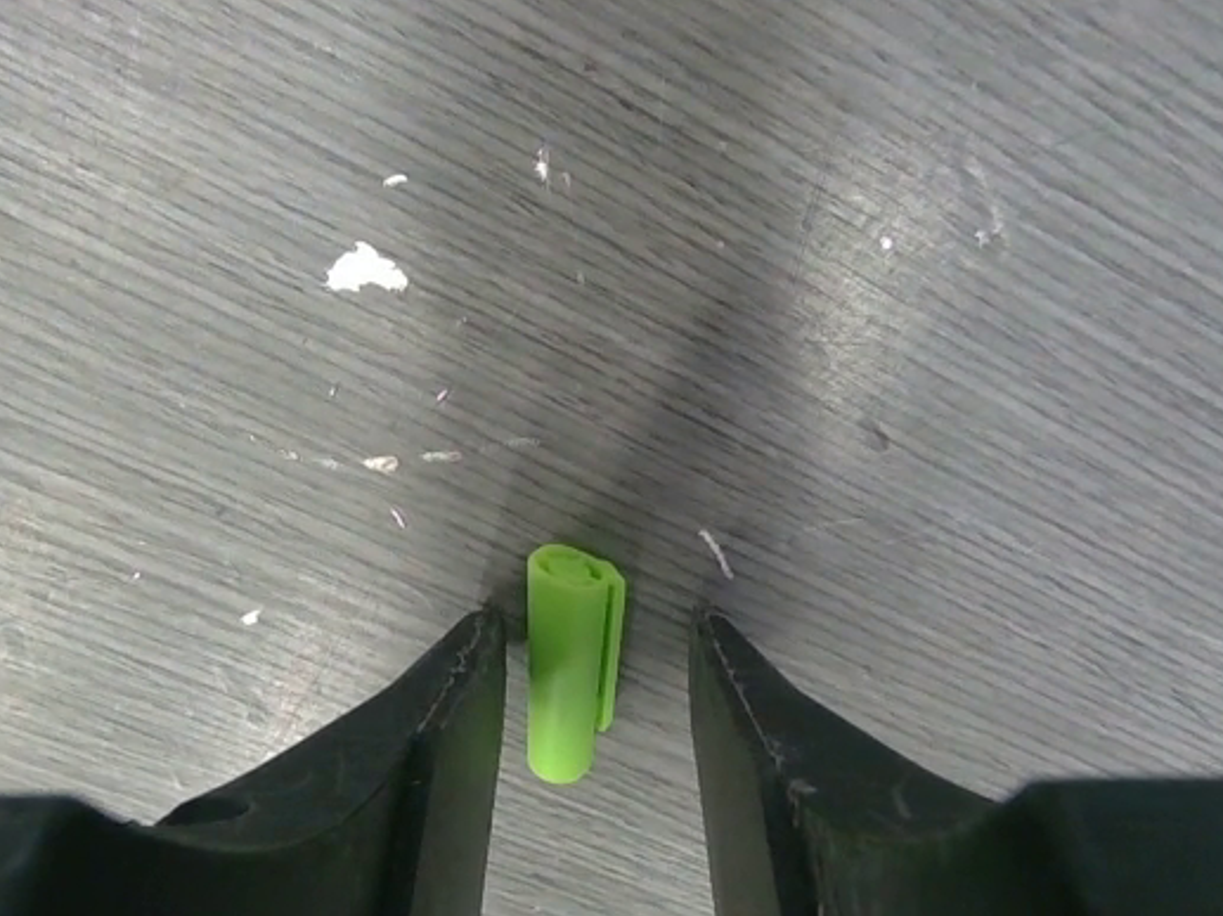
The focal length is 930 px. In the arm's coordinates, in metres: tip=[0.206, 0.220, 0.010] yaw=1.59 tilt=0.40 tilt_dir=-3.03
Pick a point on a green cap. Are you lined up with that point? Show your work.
Green cap: at (576, 592)
Where the gripper would land: (588, 626)
Gap right in the picture ≈ -0.002 m
Gap up in the picture ≈ 0.011 m
Picture right, in the arm's axes = (cos(yaw), sin(yaw)) = (cos(1.59), sin(1.59)) = (-0.019, 1.000)
Picture up, in the arm's axes = (-sin(yaw), cos(yaw)) = (-1.000, -0.019)
Move = gap right × picture right + gap up × picture up = -0.002 × (-0.019, 1.000) + 0.011 × (-1.000, -0.019) = (-0.011, -0.002) m
Goal = tip + move = (0.206, 0.220) + (-0.011, -0.002) = (0.195, 0.218) m
Length of the move = √((-0.011)² + (-0.002)²) = 0.011 m
Lined up (within 0.02 m)? 0.011 < 0.02, so yes
